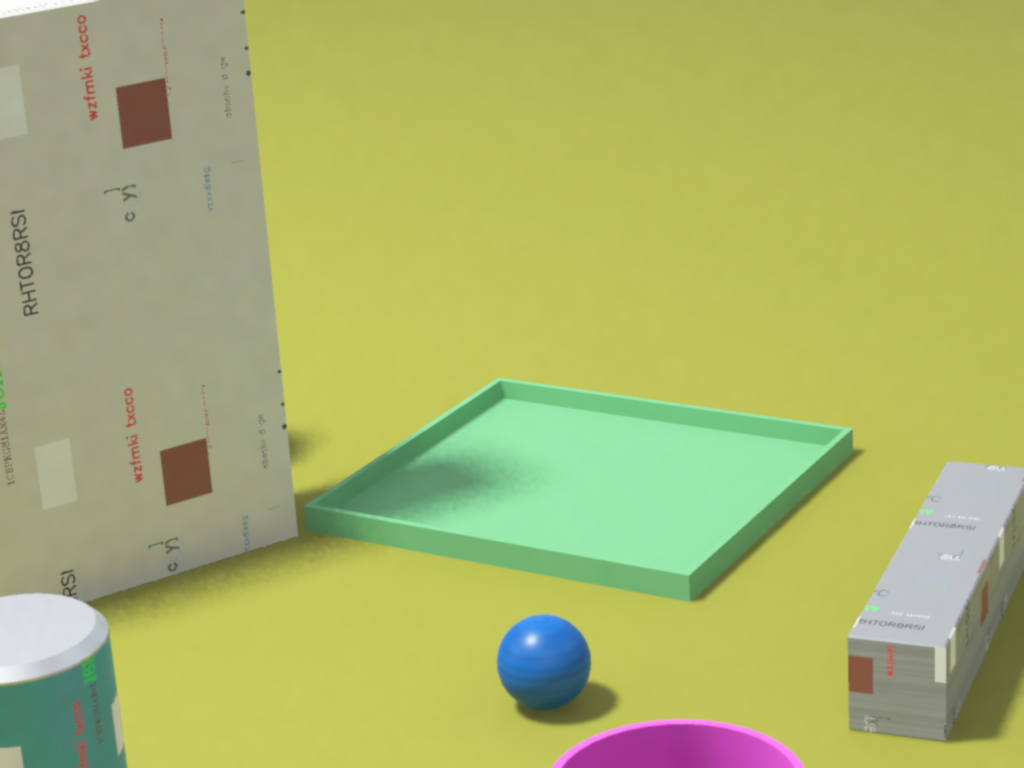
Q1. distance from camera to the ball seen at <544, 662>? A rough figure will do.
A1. About 1017 millimeters from the camera.

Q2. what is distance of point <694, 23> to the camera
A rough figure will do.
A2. Depth: 2260 millimeters.

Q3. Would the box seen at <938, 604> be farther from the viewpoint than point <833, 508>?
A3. No

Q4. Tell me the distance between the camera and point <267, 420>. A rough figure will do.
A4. About 1196 millimeters.

